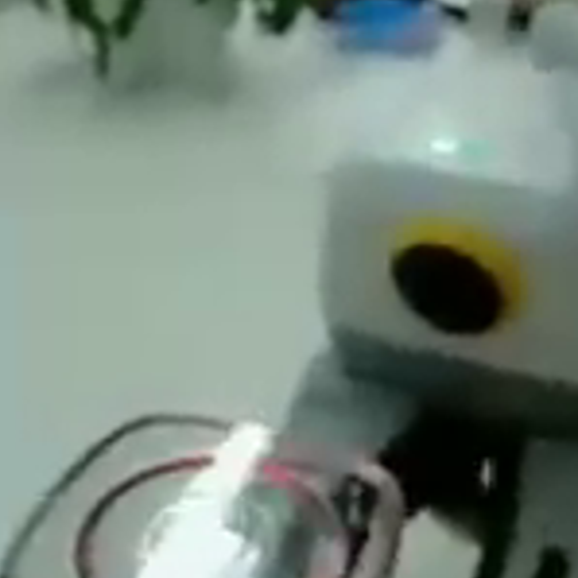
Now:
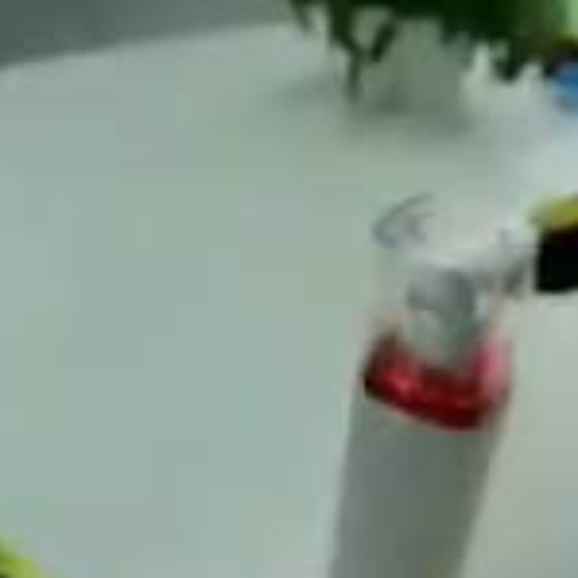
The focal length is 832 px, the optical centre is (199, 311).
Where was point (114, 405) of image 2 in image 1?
out of view
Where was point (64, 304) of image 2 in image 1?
out of view
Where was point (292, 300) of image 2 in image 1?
[44, 377]
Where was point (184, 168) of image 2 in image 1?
out of view
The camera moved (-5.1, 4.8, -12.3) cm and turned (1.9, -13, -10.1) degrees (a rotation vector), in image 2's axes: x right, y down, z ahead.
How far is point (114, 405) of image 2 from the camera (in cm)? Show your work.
Same point in image 1: out of view, so can't triangulate
Depth by eye ≈ 42.9 cm
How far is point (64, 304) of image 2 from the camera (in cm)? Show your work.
Same point in image 1: out of view, so can't triangulate
Depth by eye ≈ 53.1 cm
